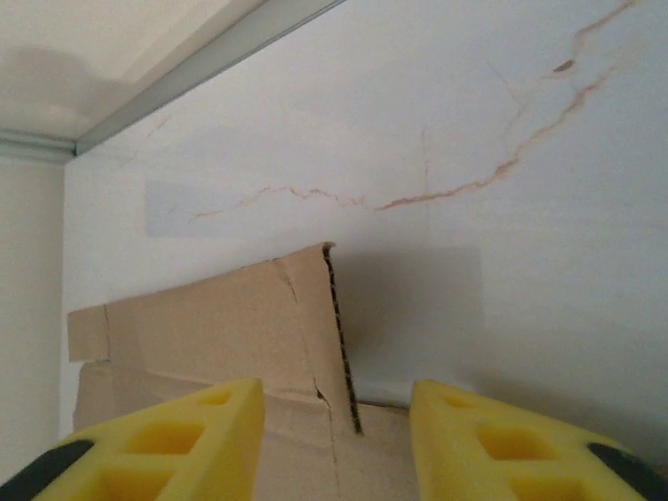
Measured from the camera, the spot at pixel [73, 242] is 50.4 cm away.
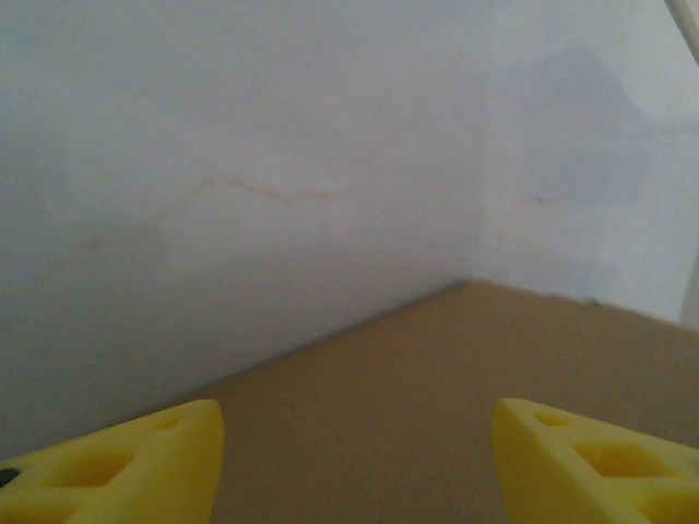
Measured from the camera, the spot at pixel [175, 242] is 17.3 cm away.
